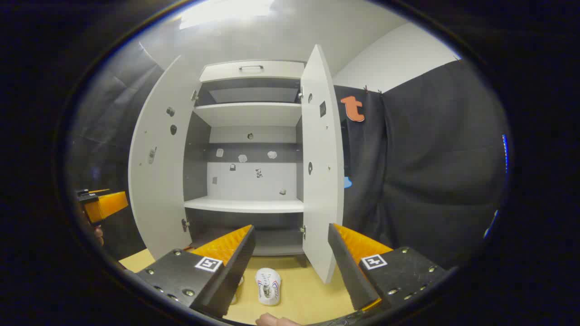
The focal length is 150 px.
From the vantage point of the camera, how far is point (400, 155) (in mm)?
889

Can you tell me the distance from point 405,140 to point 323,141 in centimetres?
97.6

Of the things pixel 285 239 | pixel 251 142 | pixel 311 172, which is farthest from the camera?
pixel 251 142

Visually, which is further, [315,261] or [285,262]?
[285,262]

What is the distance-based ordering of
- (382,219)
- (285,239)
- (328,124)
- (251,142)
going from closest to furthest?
(328,124) → (285,239) → (251,142) → (382,219)

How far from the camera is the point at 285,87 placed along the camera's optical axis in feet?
2.072

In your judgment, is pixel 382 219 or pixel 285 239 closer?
pixel 285 239

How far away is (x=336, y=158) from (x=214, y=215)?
71.9cm

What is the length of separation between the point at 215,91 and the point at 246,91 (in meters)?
0.173

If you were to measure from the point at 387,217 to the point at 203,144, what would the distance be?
1.430 m

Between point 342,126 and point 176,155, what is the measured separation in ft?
3.445

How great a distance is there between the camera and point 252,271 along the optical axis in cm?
42.3

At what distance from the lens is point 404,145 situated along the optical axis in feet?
2.796

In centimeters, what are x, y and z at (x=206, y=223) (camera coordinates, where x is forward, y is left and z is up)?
(60.6, 43.4, -33.9)

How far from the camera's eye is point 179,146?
407mm

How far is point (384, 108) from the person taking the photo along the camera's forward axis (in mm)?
1028

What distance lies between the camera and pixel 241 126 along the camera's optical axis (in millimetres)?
772

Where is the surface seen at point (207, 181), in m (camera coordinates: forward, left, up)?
(0.716, 0.464, -0.096)

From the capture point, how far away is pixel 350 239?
0.107 meters

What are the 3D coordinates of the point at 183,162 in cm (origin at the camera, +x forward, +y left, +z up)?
(45.4, 41.9, 1.6)

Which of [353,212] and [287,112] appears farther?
[353,212]

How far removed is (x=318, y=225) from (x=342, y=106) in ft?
3.433

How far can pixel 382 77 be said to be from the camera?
1.011 m
